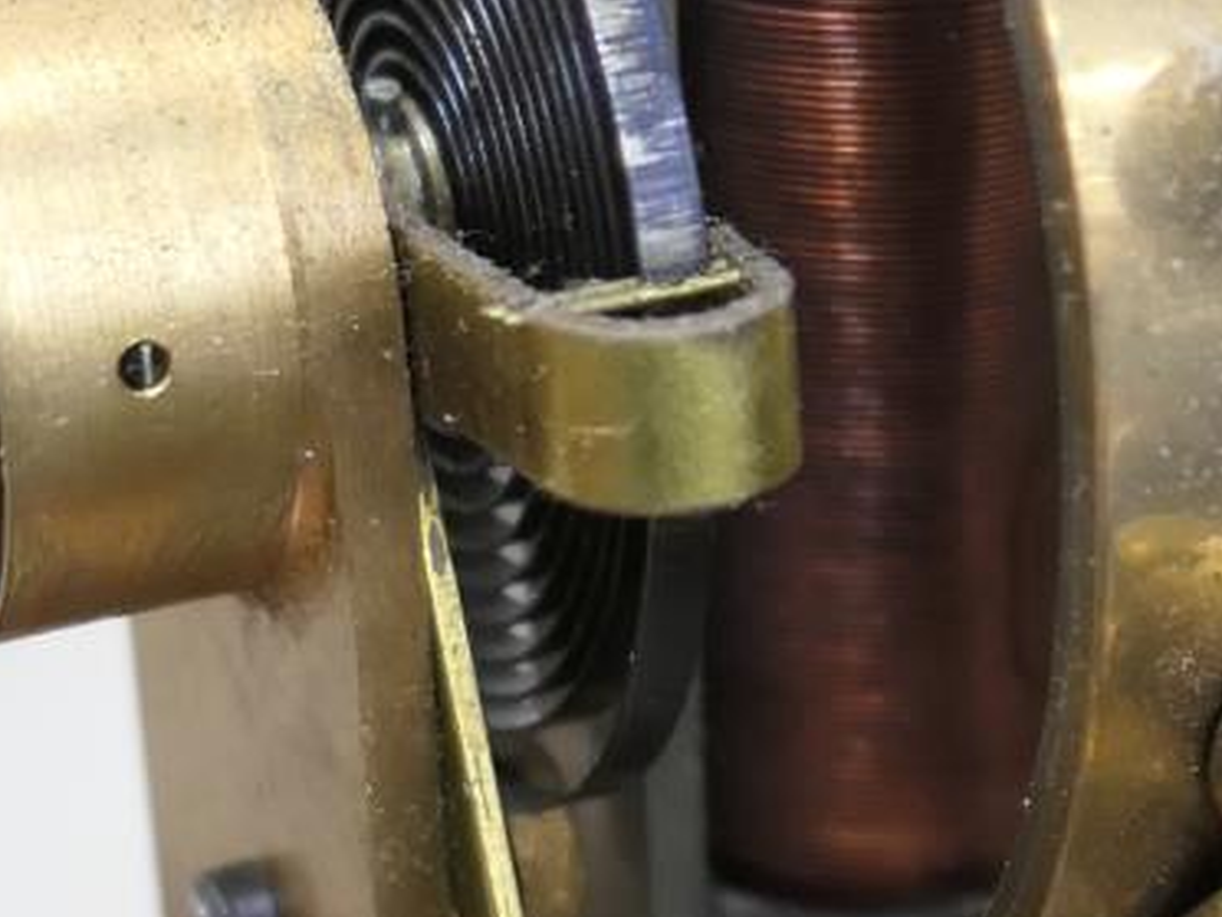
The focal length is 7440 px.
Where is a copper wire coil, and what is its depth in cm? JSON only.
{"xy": [859, 208], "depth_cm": 21.0}
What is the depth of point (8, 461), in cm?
19.6
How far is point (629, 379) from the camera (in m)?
0.194
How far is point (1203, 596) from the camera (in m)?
0.195
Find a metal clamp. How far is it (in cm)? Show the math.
Position in the image: (612, 376)
Edge pixels: (405, 327), (799, 422)
Size in the image = √((799 − 405)² + (422 − 327)²) = 405 px
Actual size ≈ 1.1 cm
Distance = focal length × actual size ÷ size in the image = 7440 × 1.1 ÷ 405 = 20.2 cm
